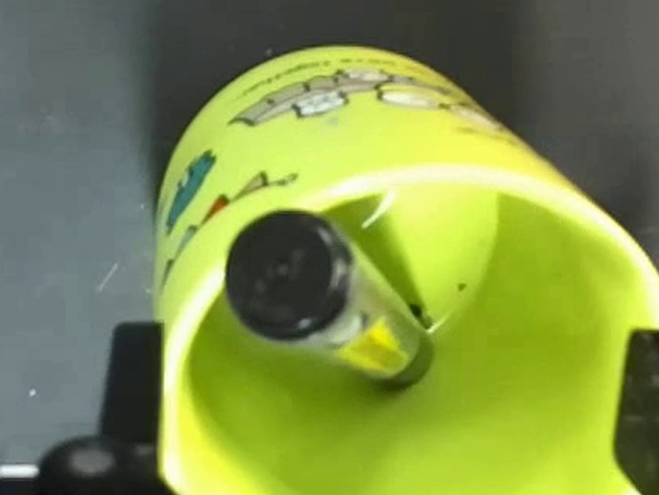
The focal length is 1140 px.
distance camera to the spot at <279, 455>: 24 centimetres.
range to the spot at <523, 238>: 26 centimetres.
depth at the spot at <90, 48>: 26 centimetres.
